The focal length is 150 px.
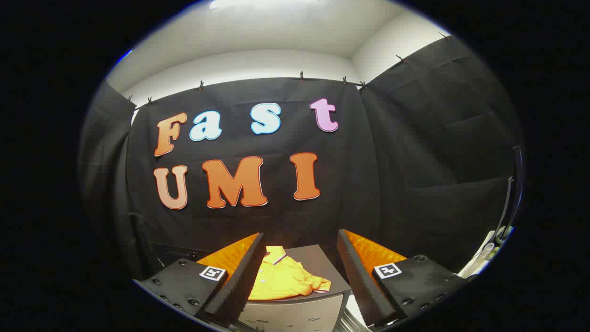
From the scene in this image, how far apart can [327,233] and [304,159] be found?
1.914ft

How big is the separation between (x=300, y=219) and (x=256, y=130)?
2.307ft

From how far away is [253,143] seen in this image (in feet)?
3.067

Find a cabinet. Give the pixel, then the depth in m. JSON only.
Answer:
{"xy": [312, 260], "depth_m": 0.434}

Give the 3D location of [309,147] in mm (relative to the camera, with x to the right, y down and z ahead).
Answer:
(94, -141, 994)

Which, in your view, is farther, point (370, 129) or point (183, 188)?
point (370, 129)

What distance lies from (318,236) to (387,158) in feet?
2.531

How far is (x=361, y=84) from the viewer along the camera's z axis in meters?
1.230

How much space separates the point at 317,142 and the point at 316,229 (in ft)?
2.150

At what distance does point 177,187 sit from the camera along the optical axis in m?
0.800

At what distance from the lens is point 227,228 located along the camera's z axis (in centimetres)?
83.0

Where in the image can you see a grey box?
(307, 305)

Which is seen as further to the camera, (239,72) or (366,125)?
(239,72)

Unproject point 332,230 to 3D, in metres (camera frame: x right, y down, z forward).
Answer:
(0.246, 0.492, 0.931)

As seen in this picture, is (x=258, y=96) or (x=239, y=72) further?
(x=239, y=72)

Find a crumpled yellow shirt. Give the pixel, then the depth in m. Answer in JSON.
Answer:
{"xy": [284, 279], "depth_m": 0.307}

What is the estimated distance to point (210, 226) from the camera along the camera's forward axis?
0.812 metres

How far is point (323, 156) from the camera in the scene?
998 mm

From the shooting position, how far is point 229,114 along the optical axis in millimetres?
960

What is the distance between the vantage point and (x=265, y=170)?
0.914 metres
